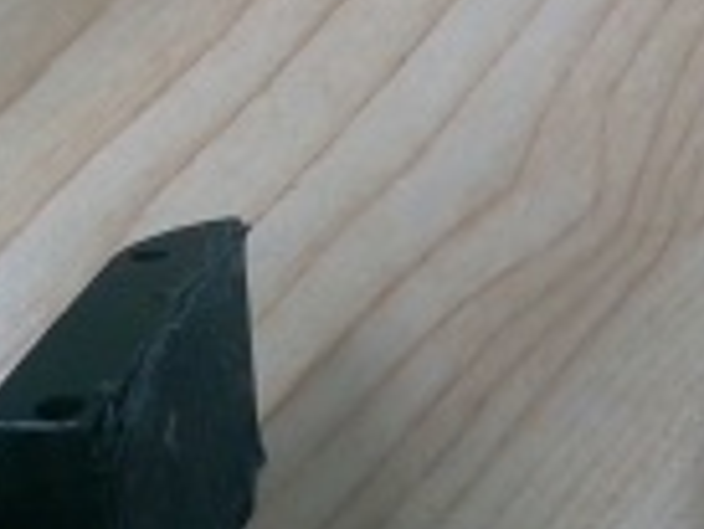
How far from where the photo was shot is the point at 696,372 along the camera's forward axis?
4.27 inches

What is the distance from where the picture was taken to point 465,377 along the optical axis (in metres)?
0.111

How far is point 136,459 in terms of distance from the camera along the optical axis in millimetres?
72

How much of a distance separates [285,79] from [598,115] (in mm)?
36

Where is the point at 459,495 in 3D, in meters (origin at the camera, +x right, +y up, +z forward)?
(0.010, -0.022, 0.105)

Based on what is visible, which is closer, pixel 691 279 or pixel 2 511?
pixel 2 511

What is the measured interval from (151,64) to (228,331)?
0.053 meters

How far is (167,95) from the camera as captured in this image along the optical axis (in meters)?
0.131

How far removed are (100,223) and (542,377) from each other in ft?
0.164

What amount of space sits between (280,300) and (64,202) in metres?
0.027

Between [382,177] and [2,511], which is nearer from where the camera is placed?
[2,511]

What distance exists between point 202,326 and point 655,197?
5.7 centimetres

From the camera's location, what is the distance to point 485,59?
0.426 feet

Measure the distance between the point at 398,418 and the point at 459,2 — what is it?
5.3 centimetres

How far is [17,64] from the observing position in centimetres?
13.5

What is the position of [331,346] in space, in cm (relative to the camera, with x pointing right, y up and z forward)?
(-0.2, -0.8, 11.4)

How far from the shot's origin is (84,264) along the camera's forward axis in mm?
121

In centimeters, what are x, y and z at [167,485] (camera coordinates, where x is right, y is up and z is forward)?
(-1.2, -1.5, 7.7)

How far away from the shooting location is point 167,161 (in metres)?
0.127

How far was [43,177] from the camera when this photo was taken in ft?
0.417
